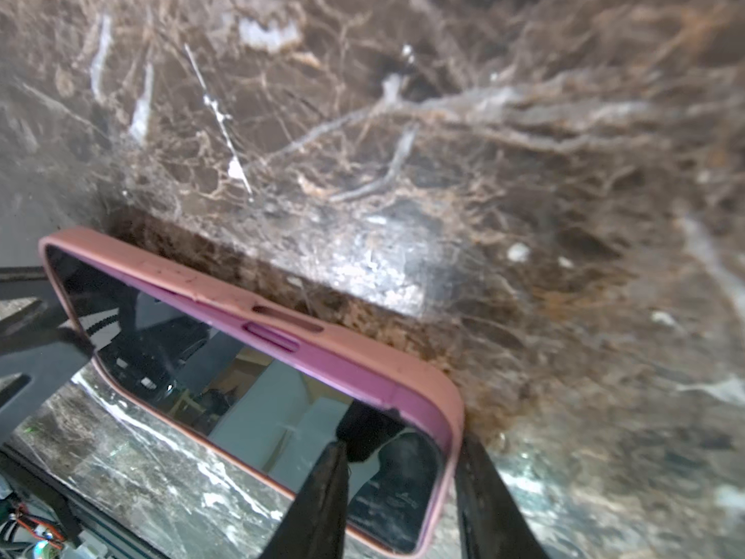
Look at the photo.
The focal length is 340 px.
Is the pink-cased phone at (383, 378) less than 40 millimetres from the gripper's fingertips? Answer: yes
